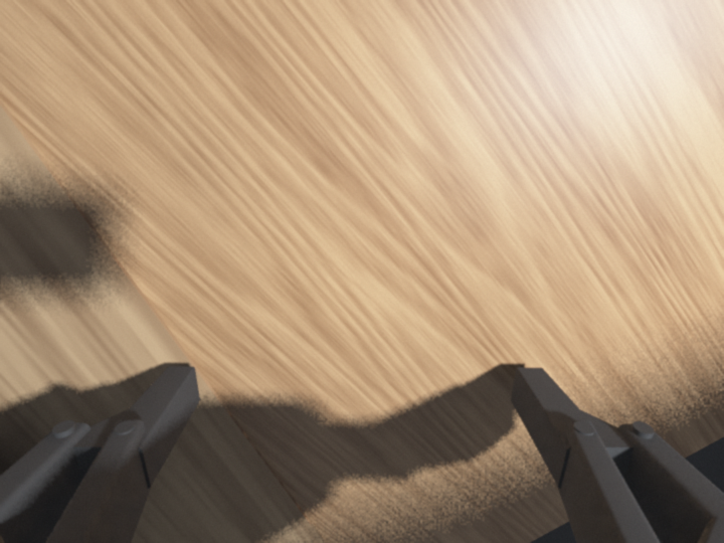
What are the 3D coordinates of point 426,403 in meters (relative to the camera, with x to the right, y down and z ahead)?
(0.023, 0.047, 0.143)

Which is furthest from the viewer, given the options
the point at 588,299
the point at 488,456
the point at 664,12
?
the point at 488,456

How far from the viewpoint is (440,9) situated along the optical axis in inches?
3.95

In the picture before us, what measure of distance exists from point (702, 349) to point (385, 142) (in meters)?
0.127

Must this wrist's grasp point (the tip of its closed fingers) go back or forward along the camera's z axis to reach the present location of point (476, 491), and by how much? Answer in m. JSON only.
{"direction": "forward", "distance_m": 0.025}

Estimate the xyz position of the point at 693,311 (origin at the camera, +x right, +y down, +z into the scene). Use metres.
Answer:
(0.108, 0.013, 0.130)

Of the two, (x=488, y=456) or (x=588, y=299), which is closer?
(x=588, y=299)

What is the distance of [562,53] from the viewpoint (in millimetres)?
104

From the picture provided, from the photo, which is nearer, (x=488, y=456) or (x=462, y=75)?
(x=462, y=75)

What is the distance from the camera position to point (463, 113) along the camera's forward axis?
0.357 ft

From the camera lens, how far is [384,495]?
158 millimetres

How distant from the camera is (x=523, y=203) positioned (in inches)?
4.63

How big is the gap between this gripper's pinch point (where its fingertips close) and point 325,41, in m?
0.101

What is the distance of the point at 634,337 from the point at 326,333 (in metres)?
0.102

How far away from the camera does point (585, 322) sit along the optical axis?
0.131 meters

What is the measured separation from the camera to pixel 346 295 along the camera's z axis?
0.128 metres

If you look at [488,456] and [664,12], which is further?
[488,456]

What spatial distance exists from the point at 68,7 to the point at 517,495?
0.213 m

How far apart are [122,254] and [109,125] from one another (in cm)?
3.8

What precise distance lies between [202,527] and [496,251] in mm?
157

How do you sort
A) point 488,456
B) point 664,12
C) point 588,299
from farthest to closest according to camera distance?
1. point 488,456
2. point 588,299
3. point 664,12

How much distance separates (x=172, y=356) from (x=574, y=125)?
5.59 inches

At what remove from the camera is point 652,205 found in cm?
11.8

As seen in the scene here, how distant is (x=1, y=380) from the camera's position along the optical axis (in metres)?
0.137

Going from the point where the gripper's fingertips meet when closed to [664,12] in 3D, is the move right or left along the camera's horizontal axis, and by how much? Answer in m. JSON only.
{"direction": "right", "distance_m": 0.078}

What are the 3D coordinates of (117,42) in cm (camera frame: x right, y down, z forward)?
(-6.3, -5.9, 10.3)

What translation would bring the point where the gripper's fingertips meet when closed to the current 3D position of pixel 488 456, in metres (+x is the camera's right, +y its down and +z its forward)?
(0.050, 0.032, 0.019)
